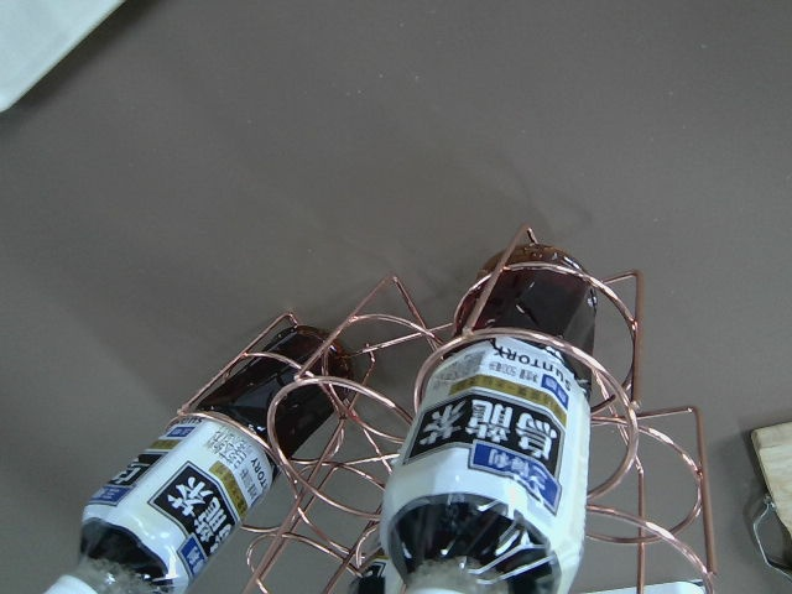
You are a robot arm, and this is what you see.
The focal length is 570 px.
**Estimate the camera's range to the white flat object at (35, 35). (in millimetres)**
About 305 mm.

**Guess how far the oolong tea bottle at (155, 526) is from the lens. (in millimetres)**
245 mm.

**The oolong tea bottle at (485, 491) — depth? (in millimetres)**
About 159 mm from the camera.

